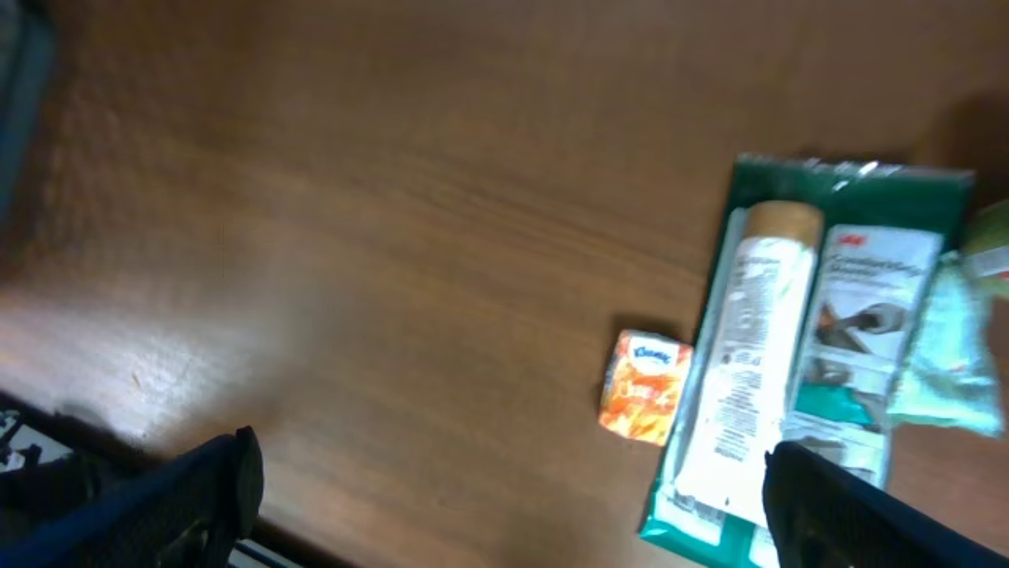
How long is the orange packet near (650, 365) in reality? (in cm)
It measures roughly 7.9 centimetres.

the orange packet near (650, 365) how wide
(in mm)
I'd put it at 53 millimetres.

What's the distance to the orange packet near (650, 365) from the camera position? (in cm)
Estimated at 37.6 centimetres.

